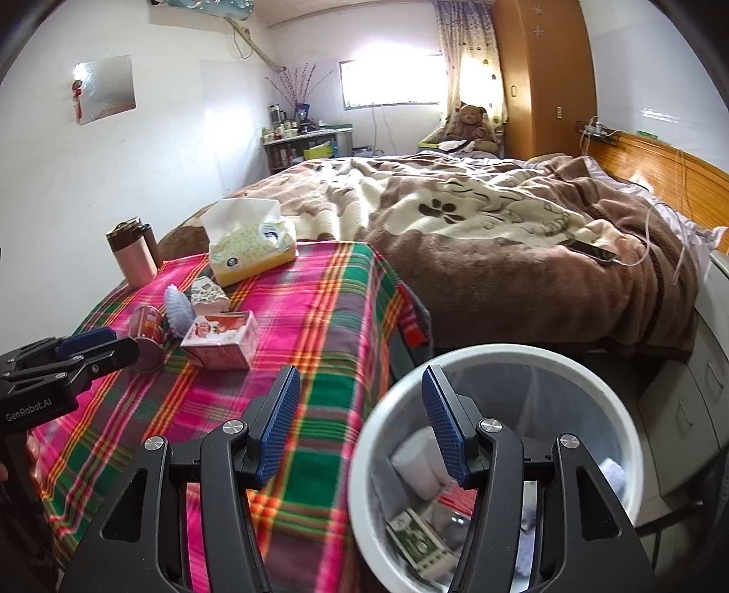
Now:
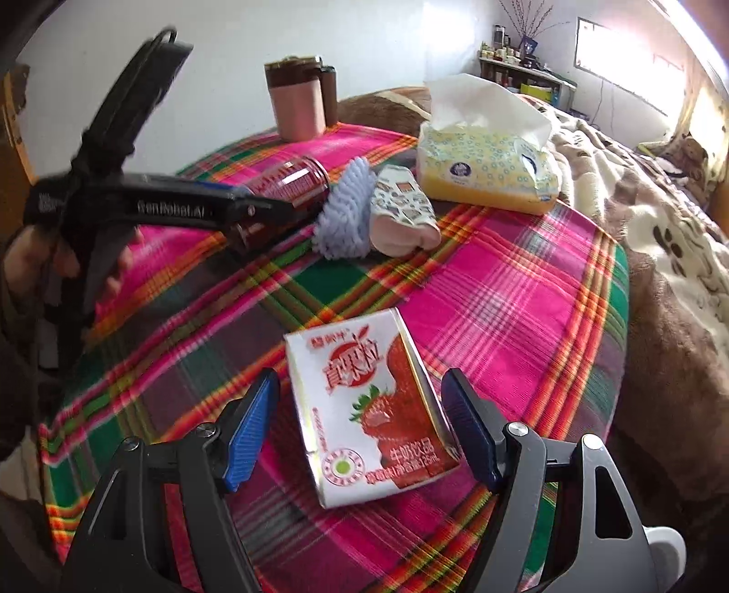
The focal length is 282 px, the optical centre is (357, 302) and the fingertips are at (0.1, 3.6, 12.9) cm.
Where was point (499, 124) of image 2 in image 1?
[246, 222]
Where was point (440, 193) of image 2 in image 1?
[230, 280]
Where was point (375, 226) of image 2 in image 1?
[196, 310]
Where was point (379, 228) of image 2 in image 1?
[197, 312]
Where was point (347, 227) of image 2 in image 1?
[184, 315]
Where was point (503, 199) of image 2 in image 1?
[262, 264]
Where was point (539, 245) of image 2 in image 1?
[291, 276]
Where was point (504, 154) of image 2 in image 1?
[252, 240]
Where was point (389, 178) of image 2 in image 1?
[197, 285]
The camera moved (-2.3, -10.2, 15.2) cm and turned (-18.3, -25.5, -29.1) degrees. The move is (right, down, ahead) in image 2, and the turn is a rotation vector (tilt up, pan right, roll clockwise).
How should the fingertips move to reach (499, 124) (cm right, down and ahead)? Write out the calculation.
Same point in image 1: (246, 222)
Lens distortion: too large to triangulate
Depth by eye ~ 20.0 cm
Right of the camera ~ 13.3 cm
Down from the camera ~ -16.8 cm
Offset = (right, down, depth) - fingertips = (13.3, -16.8, 20.0) - (0.1, 3.6, 12.9) = (13.2, -20.4, 7.1) cm
Between the fingers? no
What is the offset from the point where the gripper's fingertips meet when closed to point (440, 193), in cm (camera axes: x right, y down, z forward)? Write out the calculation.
Same point in image 1: (230, 280)
Lens distortion: too large to triangulate
Depth by eye ~ 22.6 cm
Right of the camera ~ 7.3 cm
Down from the camera ~ -9.5 cm
Offset = (right, down, depth) - fingertips = (7.3, -9.5, 22.6) - (0.1, 3.6, 12.9) = (7.2, -13.1, 9.7) cm
Between the fingers? no
